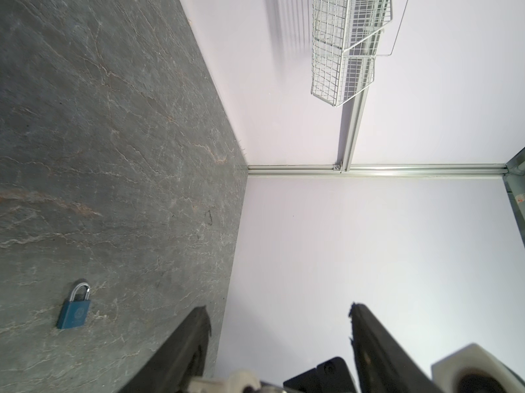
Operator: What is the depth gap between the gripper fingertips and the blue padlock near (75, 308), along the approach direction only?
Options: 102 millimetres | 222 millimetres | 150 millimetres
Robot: 102 millimetres
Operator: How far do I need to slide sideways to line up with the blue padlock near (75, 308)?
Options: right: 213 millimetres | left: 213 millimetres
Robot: left: 213 millimetres
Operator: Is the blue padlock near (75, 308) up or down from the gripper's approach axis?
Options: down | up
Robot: down
